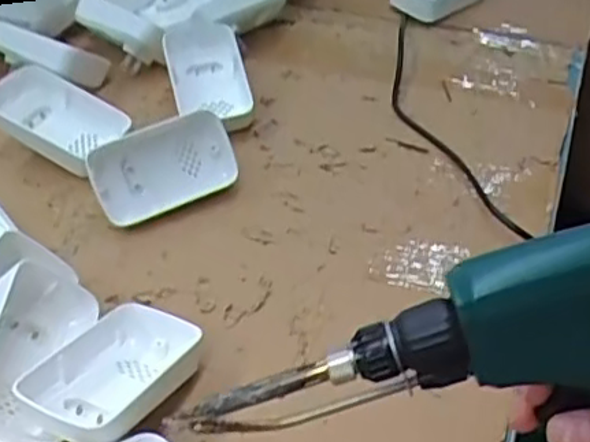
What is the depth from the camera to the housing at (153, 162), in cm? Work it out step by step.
Edges: (93, 192), (229, 137)
Real size across the line of sight ≈ 10.2 cm
Size in pixels = sqrt((229 - 93)^2 + (192 - 137)^2) = 147 px
Focal length ≈ 760 px
Distance = focal length * real size / size in pixels = 760 * 10.2 / 147 = 52.7 cm
